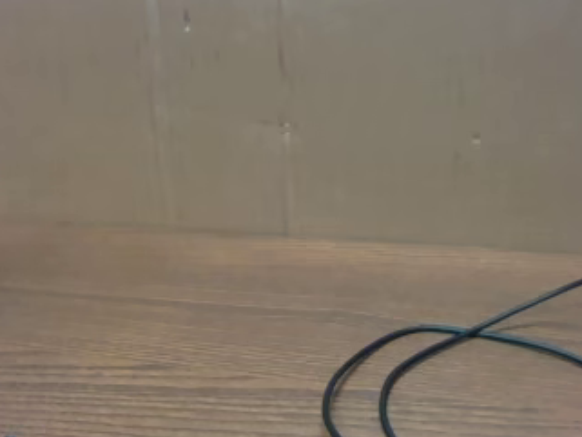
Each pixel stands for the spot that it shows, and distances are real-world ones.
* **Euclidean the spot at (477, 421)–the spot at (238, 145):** 0.39 metres.
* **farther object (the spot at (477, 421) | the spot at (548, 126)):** The spot at (548, 126).
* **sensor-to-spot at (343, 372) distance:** 0.42 metres.
